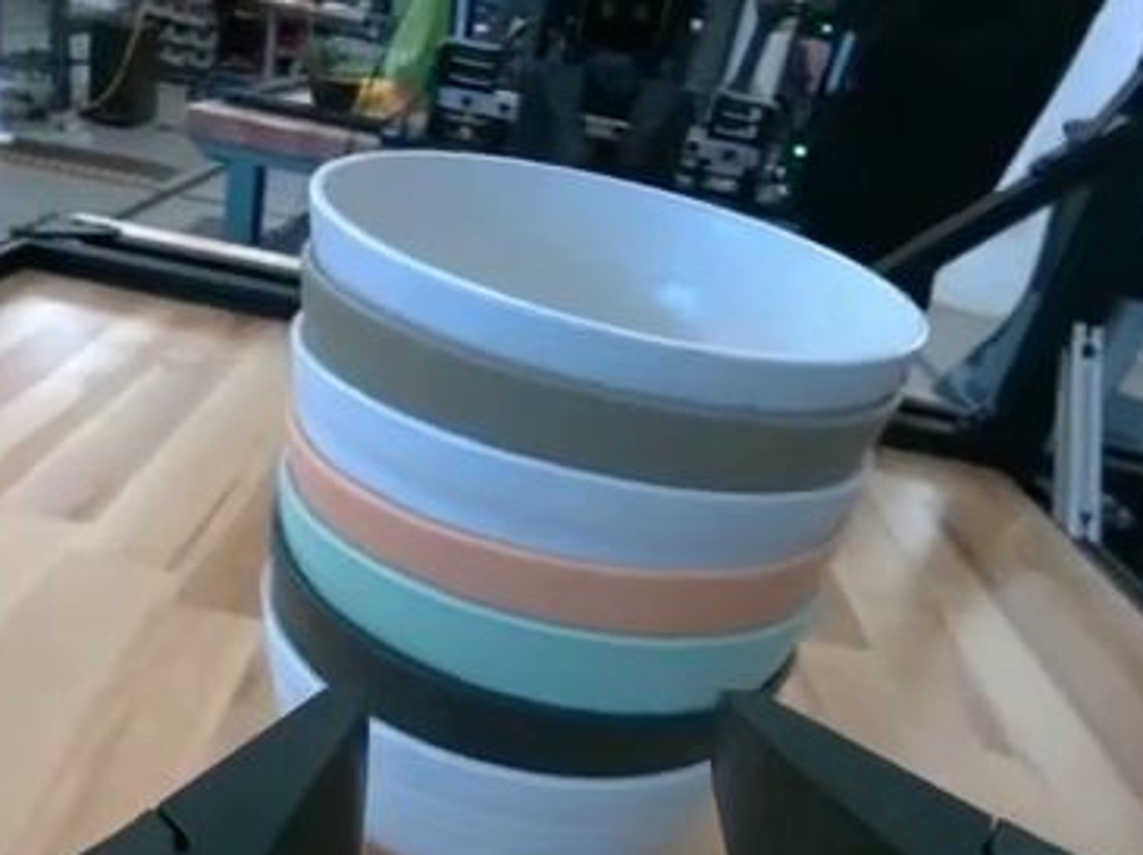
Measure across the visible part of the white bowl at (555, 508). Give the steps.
Real size ≈ 11.4 cm
Edges: (295, 400), (817, 545)
Size in pixels = √((817 - 295)² + (545 - 400)²) = 542 px
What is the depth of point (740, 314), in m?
0.294
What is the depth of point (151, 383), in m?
0.591
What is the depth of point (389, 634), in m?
0.214
